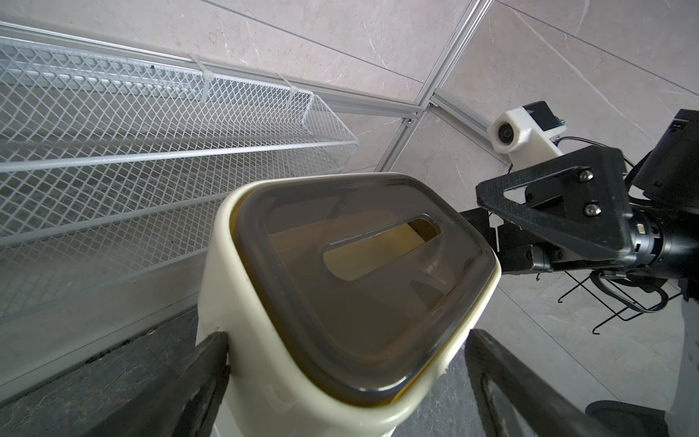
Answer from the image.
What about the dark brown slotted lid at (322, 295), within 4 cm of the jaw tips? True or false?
true

